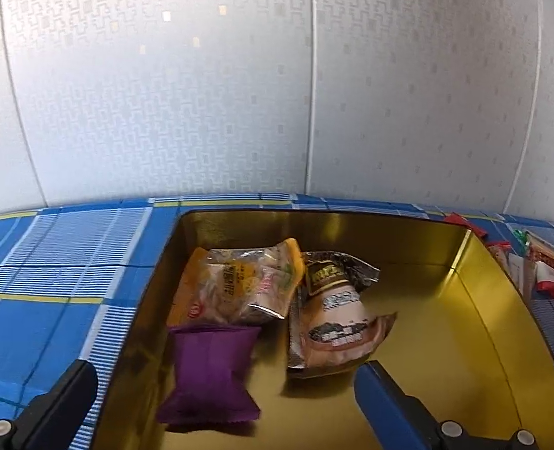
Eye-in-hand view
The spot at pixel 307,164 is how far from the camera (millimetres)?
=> about 400 mm
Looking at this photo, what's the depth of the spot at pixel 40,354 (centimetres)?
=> about 17.5 cm
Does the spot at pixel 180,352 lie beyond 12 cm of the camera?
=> yes
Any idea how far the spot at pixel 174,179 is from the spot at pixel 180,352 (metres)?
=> about 0.281 m
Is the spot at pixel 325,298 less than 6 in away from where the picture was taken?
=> no
